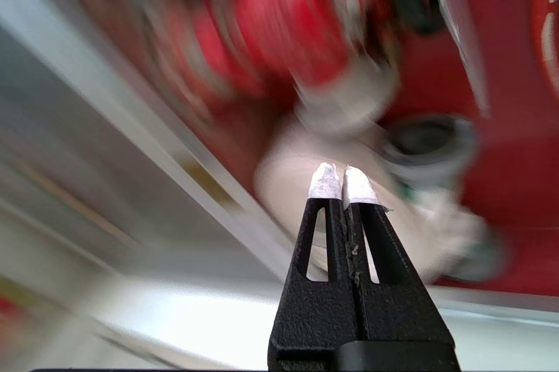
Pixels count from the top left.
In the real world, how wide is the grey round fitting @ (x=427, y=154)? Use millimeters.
103

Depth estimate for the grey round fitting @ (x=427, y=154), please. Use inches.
15.0

